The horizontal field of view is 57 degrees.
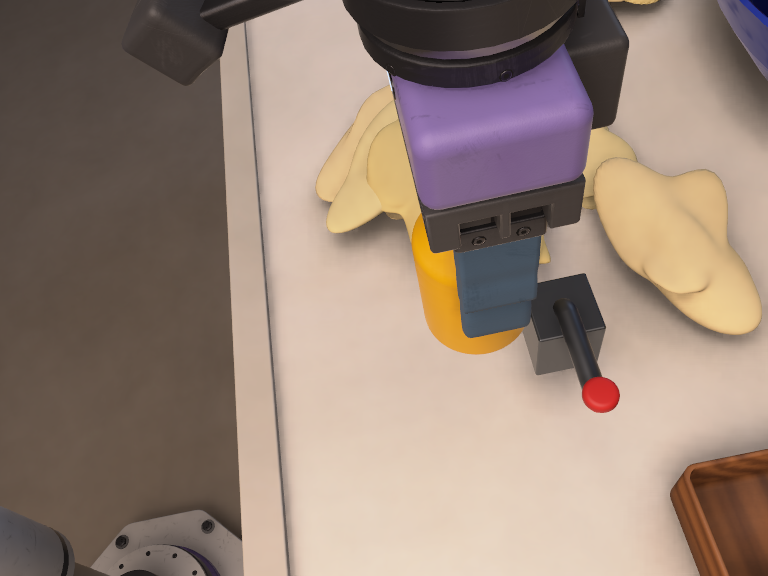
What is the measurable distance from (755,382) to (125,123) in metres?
1.842

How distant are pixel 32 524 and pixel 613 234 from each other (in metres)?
0.733

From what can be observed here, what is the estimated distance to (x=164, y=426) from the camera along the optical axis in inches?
57.89

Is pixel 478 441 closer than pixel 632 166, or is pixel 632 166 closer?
pixel 478 441

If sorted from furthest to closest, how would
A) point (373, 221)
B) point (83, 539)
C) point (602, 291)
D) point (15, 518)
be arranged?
point (83, 539)
point (15, 518)
point (373, 221)
point (602, 291)

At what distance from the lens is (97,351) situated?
5.231 feet

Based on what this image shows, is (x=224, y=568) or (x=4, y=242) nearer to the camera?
(x=224, y=568)

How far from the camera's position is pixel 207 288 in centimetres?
164.4

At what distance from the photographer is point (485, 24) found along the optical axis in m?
0.169

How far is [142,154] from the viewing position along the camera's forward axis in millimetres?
1915

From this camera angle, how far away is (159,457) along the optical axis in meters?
1.435

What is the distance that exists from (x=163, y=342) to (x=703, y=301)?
4.153 feet

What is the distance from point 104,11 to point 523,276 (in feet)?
7.974

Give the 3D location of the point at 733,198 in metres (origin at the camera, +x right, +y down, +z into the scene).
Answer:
(0.332, -0.085, 0.666)

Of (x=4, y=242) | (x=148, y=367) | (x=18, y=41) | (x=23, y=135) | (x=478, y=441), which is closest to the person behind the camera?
(x=478, y=441)

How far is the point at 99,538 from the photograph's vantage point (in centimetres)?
136.3

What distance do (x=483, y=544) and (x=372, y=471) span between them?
4.13 inches

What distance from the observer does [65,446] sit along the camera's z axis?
4.852 ft

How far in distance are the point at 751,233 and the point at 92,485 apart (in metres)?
1.294

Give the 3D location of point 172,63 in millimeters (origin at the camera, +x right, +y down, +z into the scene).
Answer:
(-64, -68, 211)

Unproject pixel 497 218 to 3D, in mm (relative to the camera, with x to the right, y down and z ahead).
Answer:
(36, -22, 220)

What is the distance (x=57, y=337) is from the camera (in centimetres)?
163.1
